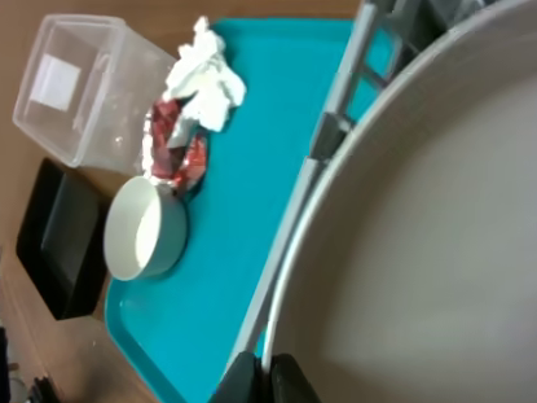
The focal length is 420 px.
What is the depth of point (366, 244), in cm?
11.7
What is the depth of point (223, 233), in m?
0.441
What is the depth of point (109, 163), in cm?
52.4
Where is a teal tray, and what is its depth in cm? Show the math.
Location: (174, 314)
Opposite edges: (146, 381), (284, 19)
Size in pixels = sqrt((284 - 146)**2 + (381 - 19)**2) = 387 px
Physical size ~ 41.2 cm
Distance = focal length * physical size / size in pixels = 420 * 41.2 / 387 = 44.7 cm
